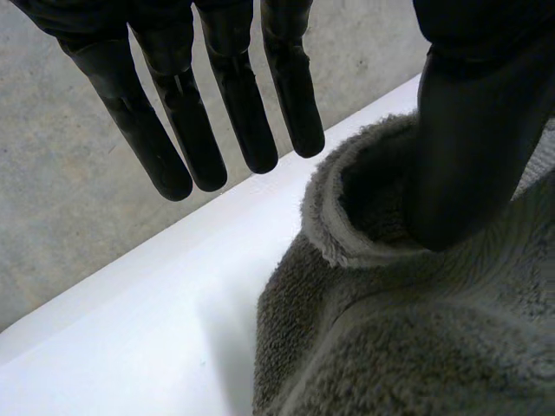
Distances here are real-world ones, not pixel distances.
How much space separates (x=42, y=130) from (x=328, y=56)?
480 mm

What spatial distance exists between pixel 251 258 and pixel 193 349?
0.379 ft

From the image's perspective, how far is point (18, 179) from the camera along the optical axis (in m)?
0.493

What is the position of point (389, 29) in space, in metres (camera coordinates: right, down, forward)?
(0.213, -0.347, 0.646)

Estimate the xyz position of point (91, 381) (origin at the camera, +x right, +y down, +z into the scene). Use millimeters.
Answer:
(-189, 173, 340)

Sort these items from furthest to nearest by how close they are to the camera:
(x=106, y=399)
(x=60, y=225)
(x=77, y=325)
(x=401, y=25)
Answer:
(x=401, y=25) > (x=60, y=225) > (x=77, y=325) > (x=106, y=399)

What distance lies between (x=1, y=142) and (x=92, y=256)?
20.7cm

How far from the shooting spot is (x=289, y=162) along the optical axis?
580mm

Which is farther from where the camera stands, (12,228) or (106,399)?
(12,228)

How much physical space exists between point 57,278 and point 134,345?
0.907ft

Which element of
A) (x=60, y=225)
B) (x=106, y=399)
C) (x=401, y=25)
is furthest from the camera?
(x=401, y=25)

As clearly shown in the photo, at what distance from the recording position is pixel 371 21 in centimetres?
62.9

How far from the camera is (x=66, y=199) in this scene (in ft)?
1.703

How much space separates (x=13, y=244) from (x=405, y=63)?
75.6 cm

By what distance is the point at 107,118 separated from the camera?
51.4cm

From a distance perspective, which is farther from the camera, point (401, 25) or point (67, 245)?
point (401, 25)

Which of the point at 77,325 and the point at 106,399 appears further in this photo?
the point at 77,325

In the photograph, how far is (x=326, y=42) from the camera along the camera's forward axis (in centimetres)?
60.9

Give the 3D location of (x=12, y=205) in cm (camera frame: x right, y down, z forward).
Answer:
(-39.2, -0.7, 49.7)

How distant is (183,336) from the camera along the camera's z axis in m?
0.330

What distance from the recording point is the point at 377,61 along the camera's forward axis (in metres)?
0.652

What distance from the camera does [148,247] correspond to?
21.32 inches

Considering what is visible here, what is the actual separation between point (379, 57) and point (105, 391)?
675 mm
